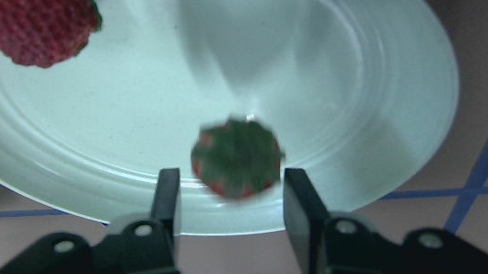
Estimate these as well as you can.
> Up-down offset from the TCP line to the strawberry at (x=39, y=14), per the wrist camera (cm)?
Up by 7 centimetres
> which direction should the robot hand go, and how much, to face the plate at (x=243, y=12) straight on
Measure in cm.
Right by 0 centimetres and up by 6 centimetres
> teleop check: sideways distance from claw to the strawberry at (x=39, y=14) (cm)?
Left by 6 centimetres
